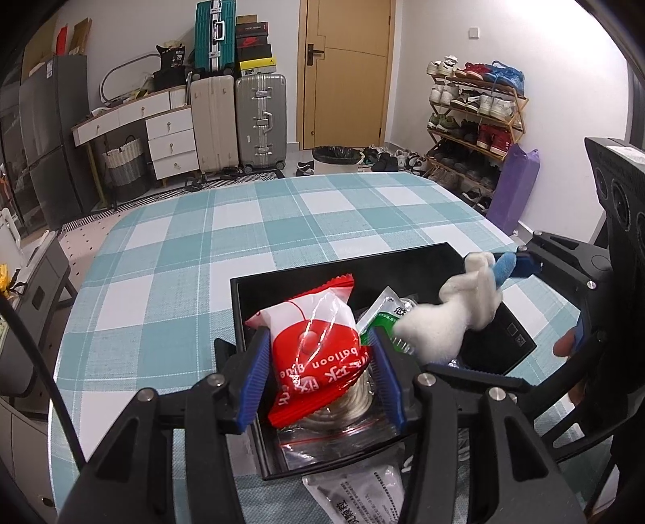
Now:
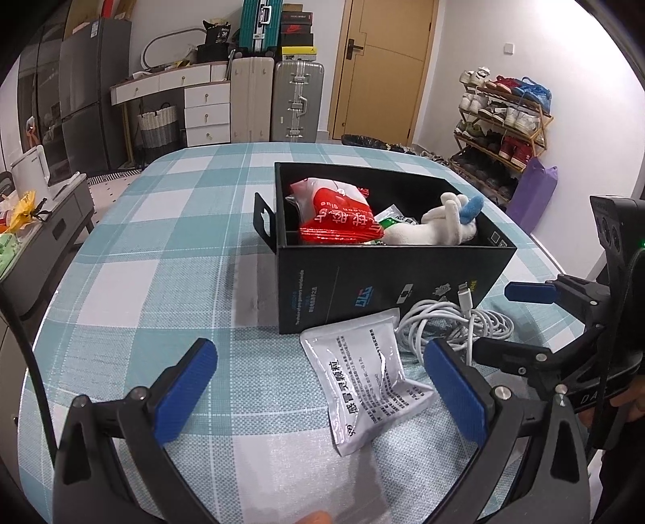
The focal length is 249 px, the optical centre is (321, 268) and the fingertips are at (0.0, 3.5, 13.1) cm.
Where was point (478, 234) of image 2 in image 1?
[499, 315]
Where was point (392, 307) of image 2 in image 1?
[395, 442]
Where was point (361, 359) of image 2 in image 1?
[368, 496]
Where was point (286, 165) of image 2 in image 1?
[244, 279]
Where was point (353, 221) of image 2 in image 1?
[329, 380]
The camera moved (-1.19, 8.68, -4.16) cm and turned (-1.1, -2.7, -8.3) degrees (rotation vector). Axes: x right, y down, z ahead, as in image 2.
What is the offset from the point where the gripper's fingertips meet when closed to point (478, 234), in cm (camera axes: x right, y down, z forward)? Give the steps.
In image 1: (499, 315)
Lens distortion: too large to triangulate
Depth by eye: about 19.4 cm
Right of the camera: about 14.5 cm
Down from the camera: about -3.1 cm
Offset = (right, down, depth) - fingertips = (14.5, -3.1, 19.4) - (0.0, 3.5, 13.1) = (14.5, -6.6, 6.3) cm
Between the fingers? no
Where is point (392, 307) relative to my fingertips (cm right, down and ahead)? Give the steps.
In image 1: (395, 442)
Lens distortion: too large to triangulate
Depth by eye: about 16.6 cm
Right of the camera: about 4.9 cm
Down from the camera: about 2.7 cm
Offset = (right, down, depth) - fingertips = (4.9, 2.7, 16.6) - (0.0, 3.5, 13.1) = (4.9, -0.8, 3.5) cm
Between the fingers? no
